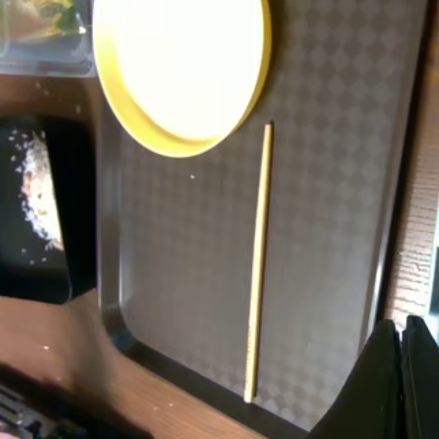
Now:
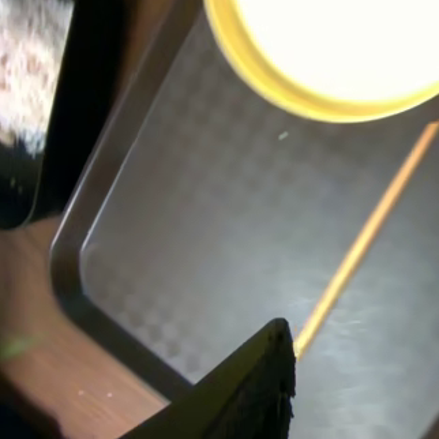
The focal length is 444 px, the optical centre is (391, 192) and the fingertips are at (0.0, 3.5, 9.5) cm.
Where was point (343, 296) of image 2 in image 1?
[265, 280]
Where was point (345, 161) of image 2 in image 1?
[233, 178]
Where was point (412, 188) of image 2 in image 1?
[274, 181]
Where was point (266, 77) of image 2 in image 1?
[167, 140]
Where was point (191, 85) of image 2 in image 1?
[135, 166]
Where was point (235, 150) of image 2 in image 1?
[171, 200]
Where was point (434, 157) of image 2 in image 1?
[277, 153]
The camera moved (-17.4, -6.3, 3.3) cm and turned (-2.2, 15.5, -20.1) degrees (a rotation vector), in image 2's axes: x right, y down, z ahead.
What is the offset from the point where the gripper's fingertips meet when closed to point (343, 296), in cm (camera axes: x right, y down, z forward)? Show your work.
Same point in image 1: (265, 280)
Lens distortion: small
Corrected for the turn = (265, 280) rotated by (2.2, -15.5, 20.1) degrees = (100, 196)
Disparity in x = 100 - 343 = -243 px
Pixels from centre = 100 - 391 = -291 px
Depth = (focal length × move right - pixels from centre × move ahead) / disparity = (444 × (-17.4) - (-291) × 3.3) / (-243) = (-7725.6 - (-960.3)) / (-243) = -6765.3 / (-243) = 27.8 cm
Right of the camera = (x - centre x) × depth / focal length = (343 - 391) × 27.8 / 444 = -3.0 cm
Down from the camera = (y - centre y) × depth / focal length = (296 - 192) × 27.8 / 444 = 6.5 cm
From the fingertips = (right, down, depth) - fingertips = (-3.0, 6.5, 27.8) - (0.0, 3.5, 9.5) = (-3.0, 3.0, 18.3) cm
Between the fingers? no
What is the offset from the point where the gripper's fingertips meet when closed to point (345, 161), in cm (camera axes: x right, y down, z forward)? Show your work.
Same point in image 1: (233, 178)
Lens distortion: small
Corrected for the turn = (233, 178) rotated by (2.2, -15.5, 20.1) degrees = (102, 73)
Disparity in x = 102 - 345 = -243 px
Pixels from centre = 102 - 391 = -289 px
Depth = (focal length × move right - pixels from centre × move ahead) / disparity = (444 × (-17.4) - (-289) × 3.3) / (-243) = (-7725.6 - (-953.7)) / (-243) = -6771.9 / (-243) = 27.9 cm
Right of the camera = (x - centre x) × depth / focal length = (345 - 391) × 27.9 / 444 = -2.9 cm
Down from the camera = (y - centre y) × depth / focal length = (161 - 192) × 27.9 / 444 = -1.9 cm
From the fingertips = (right, down, depth) - fingertips = (-2.9, -1.9, 27.9) - (0.0, 3.5, 9.5) = (-2.9, -5.4, 18.4) cm
Between the fingers? no
